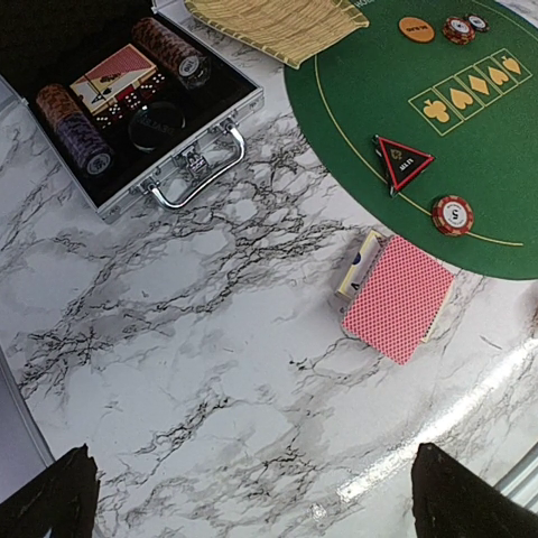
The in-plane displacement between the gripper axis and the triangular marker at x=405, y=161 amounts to 15.2 cm right and 4.8 cm up.
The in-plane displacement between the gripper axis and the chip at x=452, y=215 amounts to 19.3 cm right and 0.5 cm up.
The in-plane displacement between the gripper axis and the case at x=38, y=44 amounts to 22.9 cm left and 18.5 cm up.
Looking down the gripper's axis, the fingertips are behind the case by 32.4 cm.
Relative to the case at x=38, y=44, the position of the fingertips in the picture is lower.
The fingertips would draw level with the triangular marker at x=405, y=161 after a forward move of 29.4 cm.
